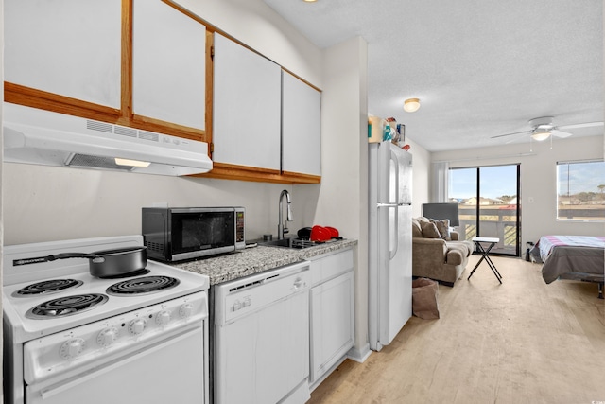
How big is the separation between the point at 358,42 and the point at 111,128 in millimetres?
1977

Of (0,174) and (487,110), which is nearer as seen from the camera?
(0,174)

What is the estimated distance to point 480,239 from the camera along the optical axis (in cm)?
489

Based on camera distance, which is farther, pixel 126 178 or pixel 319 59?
pixel 319 59

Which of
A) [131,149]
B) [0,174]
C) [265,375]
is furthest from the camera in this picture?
[265,375]

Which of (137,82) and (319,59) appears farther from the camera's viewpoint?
(319,59)

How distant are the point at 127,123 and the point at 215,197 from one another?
84 centimetres

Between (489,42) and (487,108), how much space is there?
1.92 meters

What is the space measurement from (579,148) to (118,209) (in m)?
7.79

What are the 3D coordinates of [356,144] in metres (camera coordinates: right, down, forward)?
(0.44, -0.47, 2.36)

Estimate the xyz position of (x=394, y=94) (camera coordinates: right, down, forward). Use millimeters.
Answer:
(1147, -1341, 3623)

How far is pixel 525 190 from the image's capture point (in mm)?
6270

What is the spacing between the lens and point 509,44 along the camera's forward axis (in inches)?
97.7

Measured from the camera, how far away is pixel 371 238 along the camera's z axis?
2486 mm

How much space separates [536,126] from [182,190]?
5.31m

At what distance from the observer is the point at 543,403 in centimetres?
180

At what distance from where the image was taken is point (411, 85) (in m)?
3.36

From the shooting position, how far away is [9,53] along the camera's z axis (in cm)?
102

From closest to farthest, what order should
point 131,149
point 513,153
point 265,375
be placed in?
point 131,149, point 265,375, point 513,153

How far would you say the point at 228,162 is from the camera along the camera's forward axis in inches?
69.8

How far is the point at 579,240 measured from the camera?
4.60 m

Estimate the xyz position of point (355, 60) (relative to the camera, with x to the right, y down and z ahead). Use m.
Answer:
(0.44, -1.16, 2.39)

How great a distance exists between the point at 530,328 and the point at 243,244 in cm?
296
